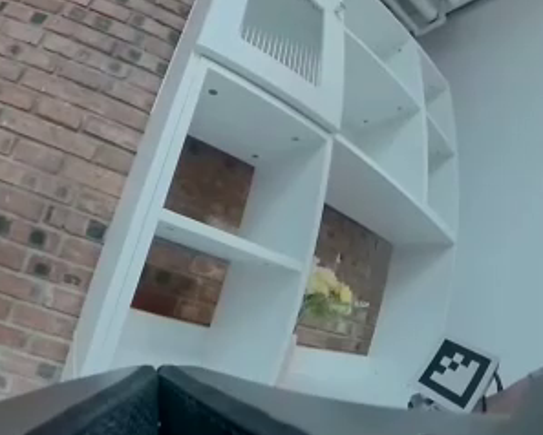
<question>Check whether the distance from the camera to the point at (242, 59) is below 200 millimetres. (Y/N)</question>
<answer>N.</answer>
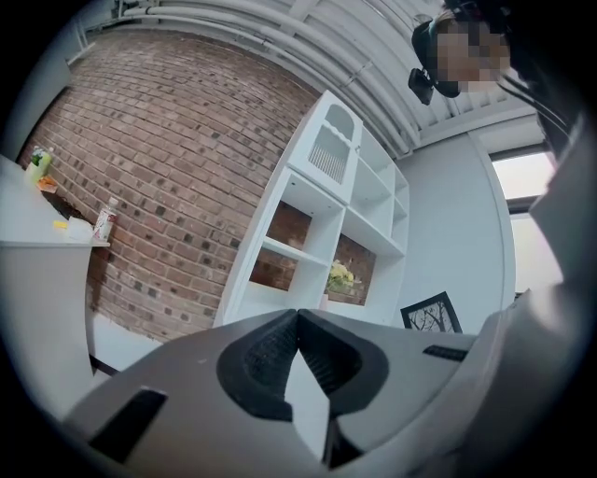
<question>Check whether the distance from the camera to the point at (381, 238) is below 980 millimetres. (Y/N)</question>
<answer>Y.</answer>
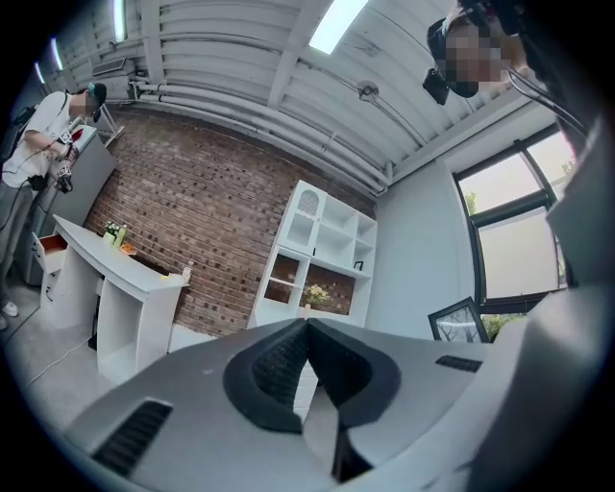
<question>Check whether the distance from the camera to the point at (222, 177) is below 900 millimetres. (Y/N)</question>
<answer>N.</answer>
